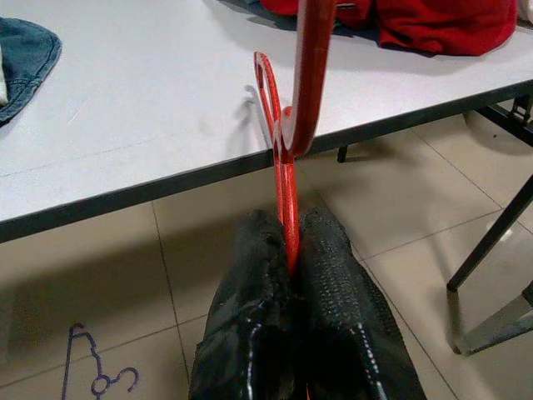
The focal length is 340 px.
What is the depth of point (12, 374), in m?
0.80
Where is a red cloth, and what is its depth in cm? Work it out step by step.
Position in the image: (469, 27)
Edge pixels: (380, 27), (514, 27)
Size in the image = 514 − 380 = 134 px
Real size ≈ 13.1 cm
Distance from the camera = focal length × real size / size in the image = 340 × 13.1 / 134 = 33.2 cm
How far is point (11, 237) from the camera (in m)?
0.18
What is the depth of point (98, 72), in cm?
29.5
